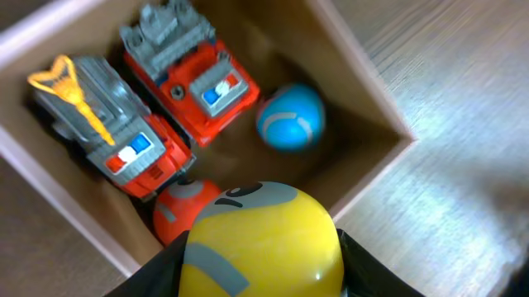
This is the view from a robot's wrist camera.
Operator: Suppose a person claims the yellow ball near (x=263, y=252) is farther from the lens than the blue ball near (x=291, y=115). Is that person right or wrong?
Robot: wrong
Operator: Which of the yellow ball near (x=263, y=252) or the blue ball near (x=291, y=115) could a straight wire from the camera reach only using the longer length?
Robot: the blue ball
